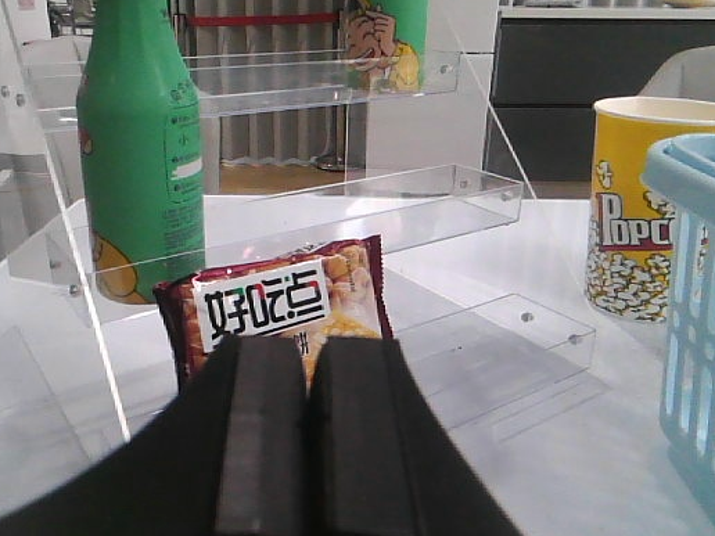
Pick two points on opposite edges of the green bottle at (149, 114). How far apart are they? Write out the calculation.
Actual size ≈ 6.3 cm
Endpoints: (78, 118), (198, 112)
Size in the image = sqrt((198 - 78)^2 + (118 - 112)^2) = 120 px
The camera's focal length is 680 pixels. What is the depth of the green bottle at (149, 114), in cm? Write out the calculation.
Depth = focal length * actual size / size in the image = 680 * 6.3 / 120 = 35.7 cm
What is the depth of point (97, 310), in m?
0.379
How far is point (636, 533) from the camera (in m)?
0.359
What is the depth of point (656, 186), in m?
0.361
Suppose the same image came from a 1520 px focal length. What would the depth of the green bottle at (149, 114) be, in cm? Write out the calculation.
Depth = focal length * actual size / size in the image = 1520 * 6.3 / 120 = 79.8 cm
